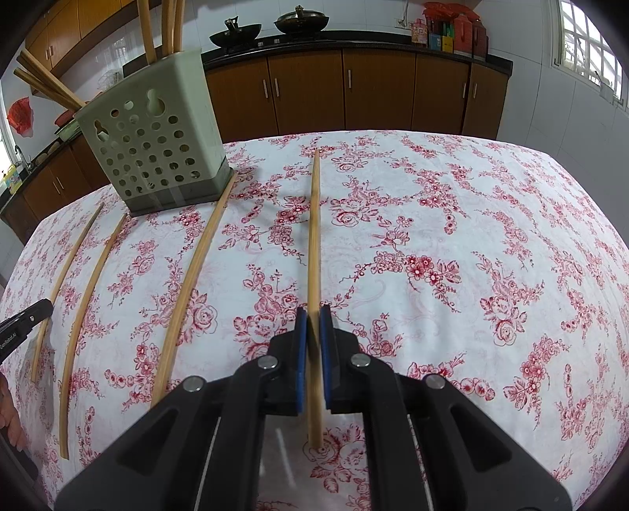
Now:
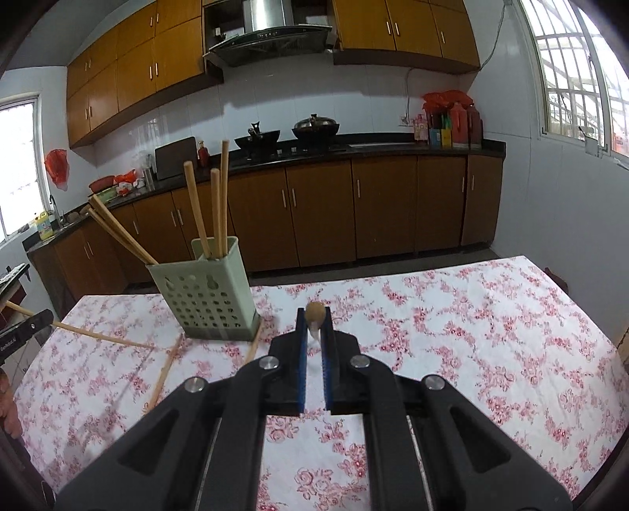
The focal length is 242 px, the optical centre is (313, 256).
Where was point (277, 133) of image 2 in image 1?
[258, 26]
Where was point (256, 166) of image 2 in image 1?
[234, 58]
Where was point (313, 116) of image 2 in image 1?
[300, 9]
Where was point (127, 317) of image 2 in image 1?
[73, 219]
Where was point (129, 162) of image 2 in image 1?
[95, 85]
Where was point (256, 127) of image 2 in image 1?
[234, 21]
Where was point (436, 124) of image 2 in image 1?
[437, 31]
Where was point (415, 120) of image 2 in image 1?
[413, 24]
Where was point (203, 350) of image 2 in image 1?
[149, 227]
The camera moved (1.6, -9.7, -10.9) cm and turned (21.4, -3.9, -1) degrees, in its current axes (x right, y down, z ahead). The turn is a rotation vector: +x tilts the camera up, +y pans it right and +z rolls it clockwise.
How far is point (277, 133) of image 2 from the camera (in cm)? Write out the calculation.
In image 1: (258, 26)
Lens distortion: too large to triangulate
Estimated depth ≈ 142.4 cm
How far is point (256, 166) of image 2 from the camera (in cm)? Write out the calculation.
In image 1: (234, 58)
Lens distortion: too large to triangulate
Estimated depth ≈ 128.4 cm
